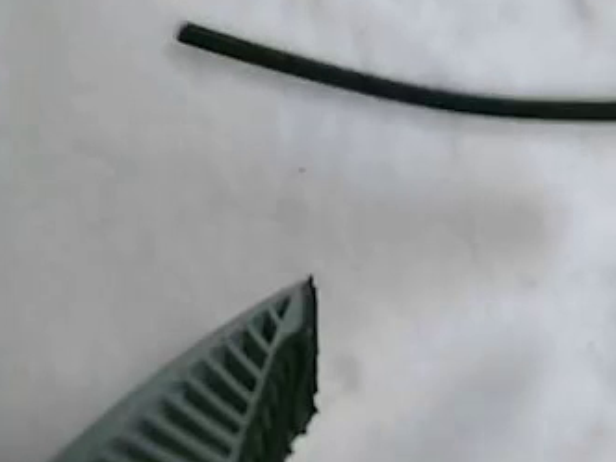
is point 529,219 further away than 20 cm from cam nope
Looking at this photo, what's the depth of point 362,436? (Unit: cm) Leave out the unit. 15.7
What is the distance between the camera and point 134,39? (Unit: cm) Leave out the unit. 15.8
